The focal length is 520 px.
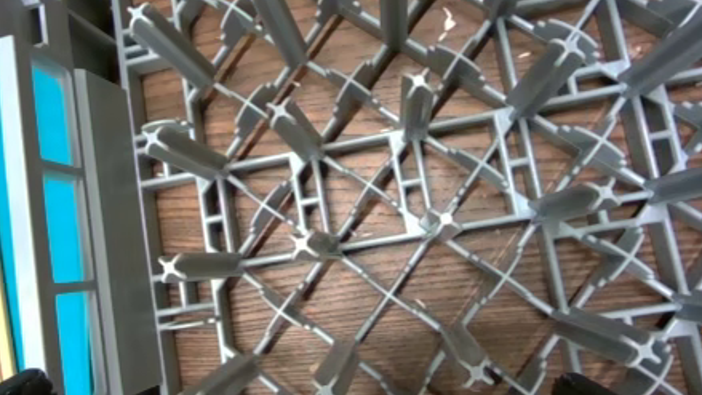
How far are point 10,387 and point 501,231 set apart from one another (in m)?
0.227

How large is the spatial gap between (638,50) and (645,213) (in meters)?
0.083

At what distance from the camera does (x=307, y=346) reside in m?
0.271

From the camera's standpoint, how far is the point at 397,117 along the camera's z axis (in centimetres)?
27.1

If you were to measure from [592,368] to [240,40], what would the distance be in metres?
0.247

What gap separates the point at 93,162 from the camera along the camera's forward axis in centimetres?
23.9

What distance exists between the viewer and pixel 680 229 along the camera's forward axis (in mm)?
259

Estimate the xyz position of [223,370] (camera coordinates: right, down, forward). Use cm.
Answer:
(-5.6, 7.6, 22.1)

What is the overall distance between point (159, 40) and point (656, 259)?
249 mm

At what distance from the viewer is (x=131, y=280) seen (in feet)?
0.811

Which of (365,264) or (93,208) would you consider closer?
(93,208)

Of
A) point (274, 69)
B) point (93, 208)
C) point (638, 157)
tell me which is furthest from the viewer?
point (274, 69)

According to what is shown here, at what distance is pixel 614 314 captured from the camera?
0.254 meters

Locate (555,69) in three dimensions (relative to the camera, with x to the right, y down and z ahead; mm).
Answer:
(76, -48, 203)

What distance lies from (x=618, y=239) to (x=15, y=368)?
333mm

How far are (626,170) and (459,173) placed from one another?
0.245ft

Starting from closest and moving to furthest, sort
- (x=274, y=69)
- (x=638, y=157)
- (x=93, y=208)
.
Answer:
(x=93, y=208) → (x=638, y=157) → (x=274, y=69)

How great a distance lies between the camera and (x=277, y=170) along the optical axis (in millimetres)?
278

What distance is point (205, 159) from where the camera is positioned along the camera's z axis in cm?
24.3

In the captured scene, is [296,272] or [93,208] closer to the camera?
[93,208]

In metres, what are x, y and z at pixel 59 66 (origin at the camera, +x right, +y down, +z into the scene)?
(-0.139, -0.063, 0.236)

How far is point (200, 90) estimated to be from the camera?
0.277m

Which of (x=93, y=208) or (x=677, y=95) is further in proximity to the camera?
(x=677, y=95)
